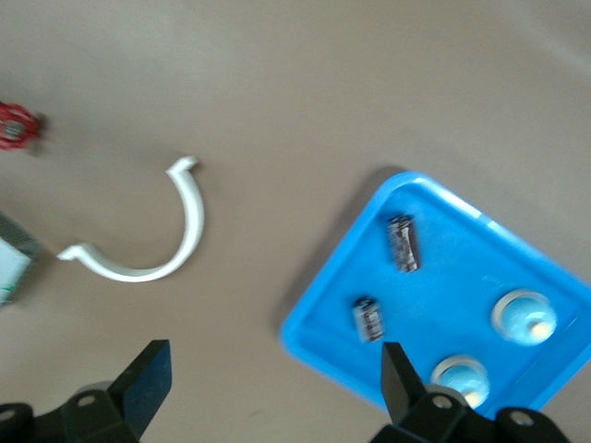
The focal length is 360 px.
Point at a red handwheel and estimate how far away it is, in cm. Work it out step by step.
Pixel: (19, 125)
Edge pixels: (19, 105), (19, 148)
Span in the image = 148 - 105 = 43 px
True span: about 4.6 cm
Depth = focal length * true span / span in the image = 360 * 4.6 / 43 = 38.5 cm
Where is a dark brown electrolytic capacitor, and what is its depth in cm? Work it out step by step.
Pixel: (401, 228)
Edge pixels: (399, 216), (408, 272)
Span in the image = sqrt((408 - 399)^2 + (272 - 216)^2) = 57 px
True span: about 6.4 cm
Depth = focal length * true span / span in the image = 360 * 6.4 / 57 = 40.4 cm
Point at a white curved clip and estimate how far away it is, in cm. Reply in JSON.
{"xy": [90, 257], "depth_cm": 42.3}
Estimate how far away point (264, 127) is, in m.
0.401
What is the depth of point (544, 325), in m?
0.402
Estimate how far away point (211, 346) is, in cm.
46.9
